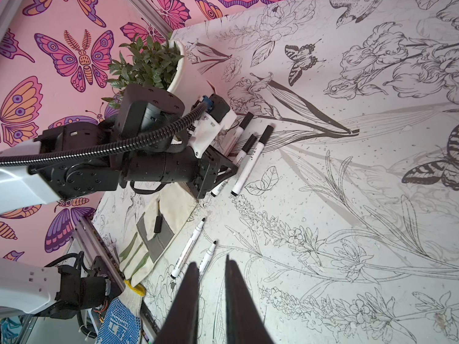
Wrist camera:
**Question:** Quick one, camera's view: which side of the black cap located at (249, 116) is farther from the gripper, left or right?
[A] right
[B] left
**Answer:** A

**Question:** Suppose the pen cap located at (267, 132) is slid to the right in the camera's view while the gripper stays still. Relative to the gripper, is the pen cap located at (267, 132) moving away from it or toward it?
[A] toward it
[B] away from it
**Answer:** B

